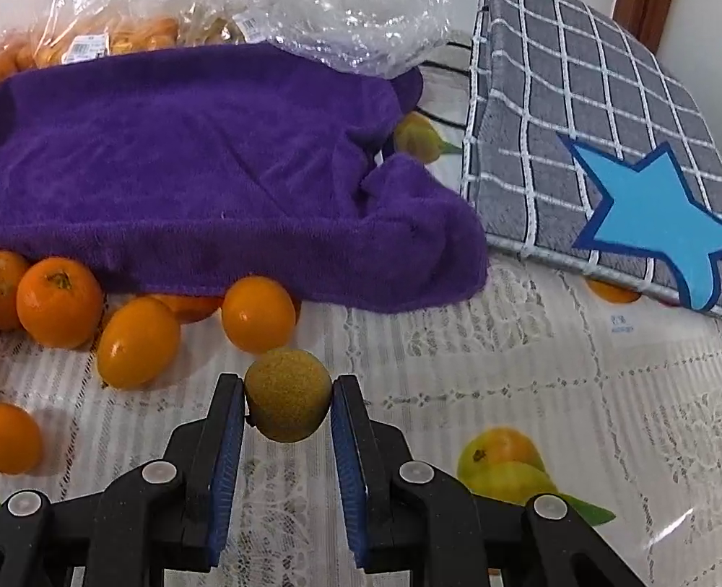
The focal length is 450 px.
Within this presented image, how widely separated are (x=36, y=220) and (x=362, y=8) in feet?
0.946

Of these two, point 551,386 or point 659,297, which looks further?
point 659,297

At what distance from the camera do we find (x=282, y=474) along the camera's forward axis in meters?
0.161

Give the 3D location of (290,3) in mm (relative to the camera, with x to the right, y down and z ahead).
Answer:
(-49, -239, 308)

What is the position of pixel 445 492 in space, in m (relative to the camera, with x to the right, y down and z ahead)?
(0.016, 0.035, 0.073)

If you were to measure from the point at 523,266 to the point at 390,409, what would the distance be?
0.113 metres

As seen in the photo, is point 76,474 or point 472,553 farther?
point 76,474

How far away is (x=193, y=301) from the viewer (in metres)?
0.202

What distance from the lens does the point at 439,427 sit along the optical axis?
178 mm

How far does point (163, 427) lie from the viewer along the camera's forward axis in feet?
0.542

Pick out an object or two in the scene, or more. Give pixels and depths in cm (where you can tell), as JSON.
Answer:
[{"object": "fruit-print cover", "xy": [652, 458]}, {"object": "small rough yellow-brown fruit", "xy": [288, 396], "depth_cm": 11.1}, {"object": "blue star", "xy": [652, 205], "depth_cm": 24.9}, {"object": "purple towel", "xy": [178, 174], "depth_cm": 25.0}]

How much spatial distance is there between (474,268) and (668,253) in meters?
0.133

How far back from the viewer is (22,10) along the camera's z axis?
1.138ft

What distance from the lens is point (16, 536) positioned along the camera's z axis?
0.046 metres

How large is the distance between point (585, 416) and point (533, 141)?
0.610 feet

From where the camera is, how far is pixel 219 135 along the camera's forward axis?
0.270 meters

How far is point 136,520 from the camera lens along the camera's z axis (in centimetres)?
5.7

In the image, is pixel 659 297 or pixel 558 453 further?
pixel 659 297
